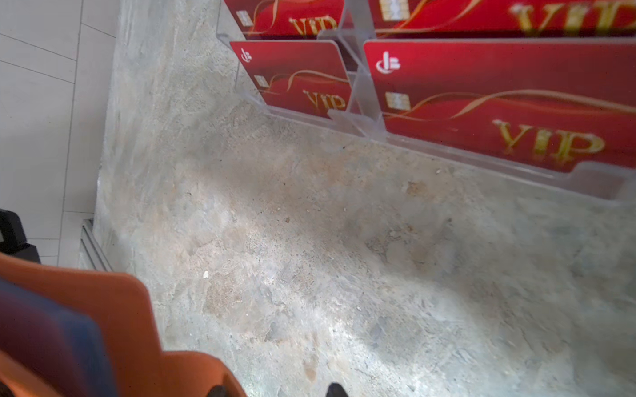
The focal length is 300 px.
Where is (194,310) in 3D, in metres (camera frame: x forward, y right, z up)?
(0.279, -0.126, -0.107)

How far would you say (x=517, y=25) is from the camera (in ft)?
0.345

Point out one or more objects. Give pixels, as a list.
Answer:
- clear stand (598, 184)

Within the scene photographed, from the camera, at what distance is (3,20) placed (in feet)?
1.429

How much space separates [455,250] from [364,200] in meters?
0.052

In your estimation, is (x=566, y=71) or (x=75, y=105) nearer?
(x=566, y=71)

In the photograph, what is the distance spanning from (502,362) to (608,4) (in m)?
0.115

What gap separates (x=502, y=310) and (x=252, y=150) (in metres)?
0.188

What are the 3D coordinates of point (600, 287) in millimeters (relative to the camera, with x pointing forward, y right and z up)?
(119, 97, -30)

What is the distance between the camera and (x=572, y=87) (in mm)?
98

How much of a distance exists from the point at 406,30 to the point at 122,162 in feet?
1.555

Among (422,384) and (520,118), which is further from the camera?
(422,384)

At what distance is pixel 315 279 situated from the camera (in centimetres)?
19.3

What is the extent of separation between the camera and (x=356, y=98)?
157mm

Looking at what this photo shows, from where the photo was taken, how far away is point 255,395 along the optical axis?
21.6 cm

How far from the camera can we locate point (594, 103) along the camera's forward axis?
0.322 ft

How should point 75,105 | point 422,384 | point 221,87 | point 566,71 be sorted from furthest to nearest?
point 75,105 > point 221,87 > point 422,384 > point 566,71

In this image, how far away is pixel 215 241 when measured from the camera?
266 mm
